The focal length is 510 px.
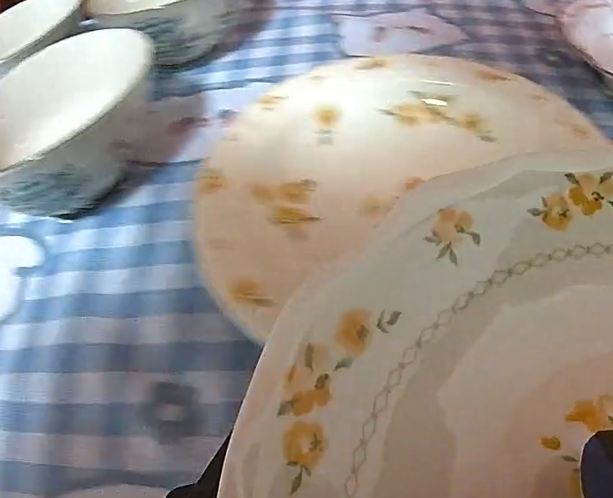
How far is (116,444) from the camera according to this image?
0.654 ft

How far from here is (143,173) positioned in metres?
0.300

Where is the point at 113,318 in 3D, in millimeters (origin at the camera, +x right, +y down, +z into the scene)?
(-96, 31, 239)

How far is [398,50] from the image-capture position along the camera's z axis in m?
0.356

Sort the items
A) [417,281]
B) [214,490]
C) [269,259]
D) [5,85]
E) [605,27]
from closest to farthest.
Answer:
[214,490]
[417,281]
[269,259]
[5,85]
[605,27]

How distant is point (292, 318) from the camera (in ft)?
0.348

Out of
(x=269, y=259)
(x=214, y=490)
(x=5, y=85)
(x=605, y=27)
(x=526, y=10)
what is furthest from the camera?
(x=526, y=10)

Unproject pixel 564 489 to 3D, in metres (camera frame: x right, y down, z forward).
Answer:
(0.063, 0.061, 0.108)

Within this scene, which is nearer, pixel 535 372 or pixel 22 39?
pixel 535 372

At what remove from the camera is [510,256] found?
0.127 m

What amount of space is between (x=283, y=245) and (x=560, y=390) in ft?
0.447

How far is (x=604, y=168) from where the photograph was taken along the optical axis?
12.6 centimetres

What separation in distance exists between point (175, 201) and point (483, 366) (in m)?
0.207

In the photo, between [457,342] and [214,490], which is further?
[457,342]

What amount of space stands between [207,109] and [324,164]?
11.2 centimetres

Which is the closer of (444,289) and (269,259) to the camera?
(444,289)

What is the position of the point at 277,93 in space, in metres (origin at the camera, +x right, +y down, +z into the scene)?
(-0.018, -0.084, 0.273)

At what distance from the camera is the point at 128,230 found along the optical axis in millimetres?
273

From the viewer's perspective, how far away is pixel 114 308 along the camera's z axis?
0.242m

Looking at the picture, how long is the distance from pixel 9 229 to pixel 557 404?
12.39 inches

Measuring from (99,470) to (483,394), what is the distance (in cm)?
16.4

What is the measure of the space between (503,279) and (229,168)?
15.1 cm

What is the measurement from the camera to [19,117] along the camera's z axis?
0.911 ft
